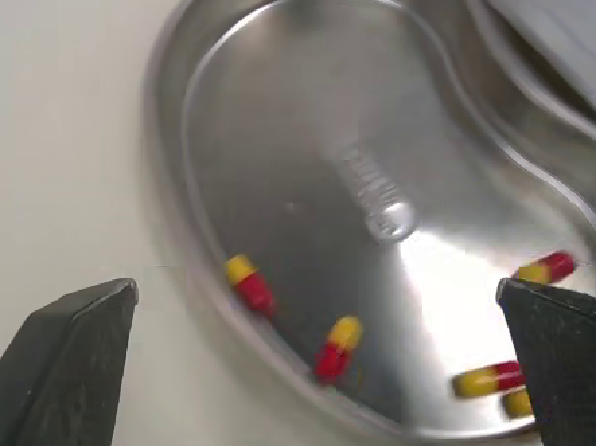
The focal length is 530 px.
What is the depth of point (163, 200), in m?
0.173
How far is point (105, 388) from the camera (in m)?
0.083
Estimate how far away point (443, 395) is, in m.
0.142
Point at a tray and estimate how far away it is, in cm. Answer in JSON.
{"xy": [350, 130], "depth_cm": 18.7}
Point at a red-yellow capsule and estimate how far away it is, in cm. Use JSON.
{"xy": [550, 269], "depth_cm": 15.2}
